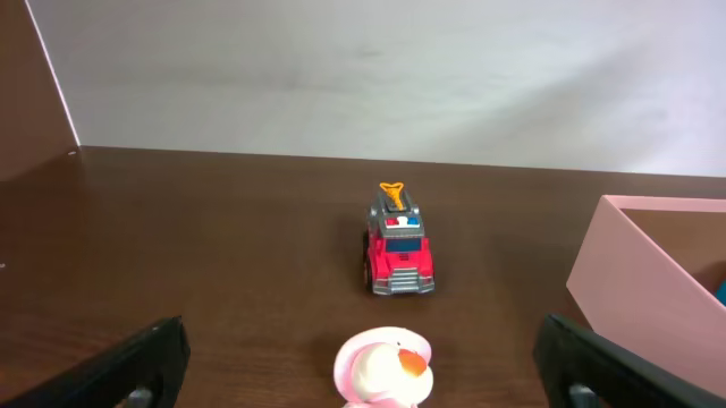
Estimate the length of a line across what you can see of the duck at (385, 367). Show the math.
Actual size: about 6.4 cm
Endpoints: (334, 367), (430, 367)
Size in pixels = 430 - 334 = 96 px
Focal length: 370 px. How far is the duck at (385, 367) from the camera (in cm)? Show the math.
Distance = focal length * actual size / size in pixels = 370 * 6.4 / 96 = 24.7 cm
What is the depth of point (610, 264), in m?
0.30
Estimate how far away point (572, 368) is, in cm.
8.0
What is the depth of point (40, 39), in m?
0.58
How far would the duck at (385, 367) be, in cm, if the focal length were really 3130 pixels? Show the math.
Distance = focal length * actual size / size in pixels = 3130 * 6.4 / 96 = 208.7 cm
